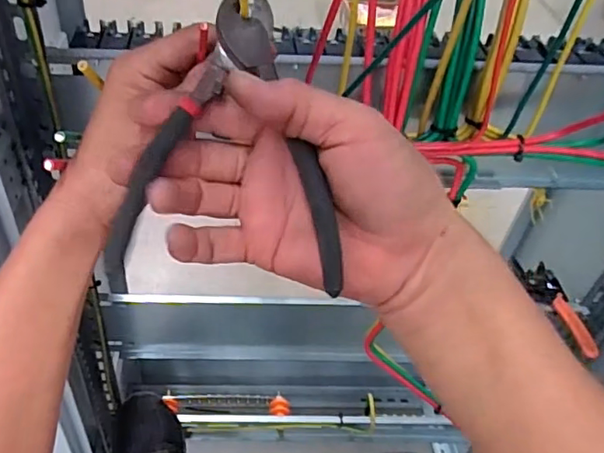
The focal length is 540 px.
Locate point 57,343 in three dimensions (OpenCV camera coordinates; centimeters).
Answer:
(-13.3, 6.3, 28.5)

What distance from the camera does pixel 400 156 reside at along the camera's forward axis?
24.7cm

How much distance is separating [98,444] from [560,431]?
78.7 cm

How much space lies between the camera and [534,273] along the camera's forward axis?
76.1cm

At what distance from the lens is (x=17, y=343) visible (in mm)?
267

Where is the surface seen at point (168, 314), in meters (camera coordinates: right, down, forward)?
(-0.245, 0.159, 0.974)

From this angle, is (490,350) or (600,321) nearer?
(490,350)

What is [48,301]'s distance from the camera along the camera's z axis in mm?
279

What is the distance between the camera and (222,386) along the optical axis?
1230 millimetres

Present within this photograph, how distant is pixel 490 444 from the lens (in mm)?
268

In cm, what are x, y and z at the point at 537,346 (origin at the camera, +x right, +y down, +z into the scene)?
(10.7, 5.5, 26.8)

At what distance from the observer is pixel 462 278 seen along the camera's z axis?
26.4 cm

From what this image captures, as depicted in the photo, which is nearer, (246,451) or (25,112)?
(25,112)

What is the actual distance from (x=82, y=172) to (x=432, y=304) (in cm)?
20.0

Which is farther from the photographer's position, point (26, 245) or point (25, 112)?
point (25, 112)

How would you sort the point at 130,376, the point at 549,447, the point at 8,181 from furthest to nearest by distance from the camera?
1. the point at 130,376
2. the point at 8,181
3. the point at 549,447

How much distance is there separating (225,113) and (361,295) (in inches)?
4.48

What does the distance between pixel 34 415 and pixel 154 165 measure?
0.15 meters

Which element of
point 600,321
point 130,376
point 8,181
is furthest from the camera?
point 130,376

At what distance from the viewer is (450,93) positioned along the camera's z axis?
0.47m

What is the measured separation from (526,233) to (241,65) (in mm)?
779

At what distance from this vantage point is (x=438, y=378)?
0.28 metres

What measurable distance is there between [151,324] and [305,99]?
2.656 feet
